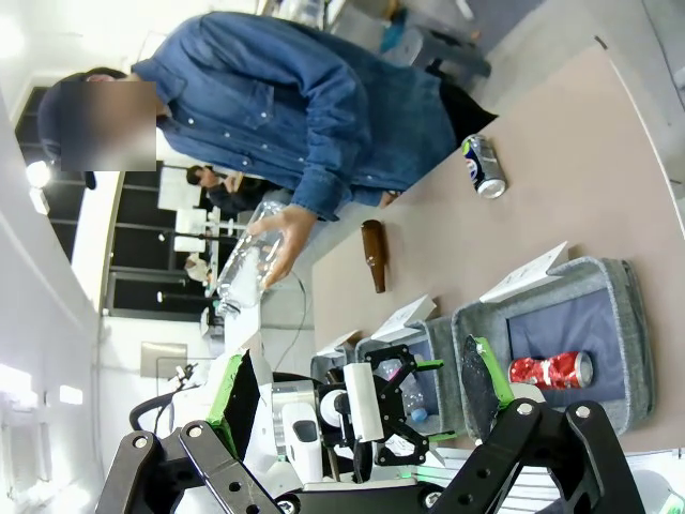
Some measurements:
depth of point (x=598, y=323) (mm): 456
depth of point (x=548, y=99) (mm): 554
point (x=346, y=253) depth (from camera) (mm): 1214
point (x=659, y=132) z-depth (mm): 997
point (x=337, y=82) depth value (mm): 703
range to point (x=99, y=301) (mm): 5088
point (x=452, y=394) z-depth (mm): 640
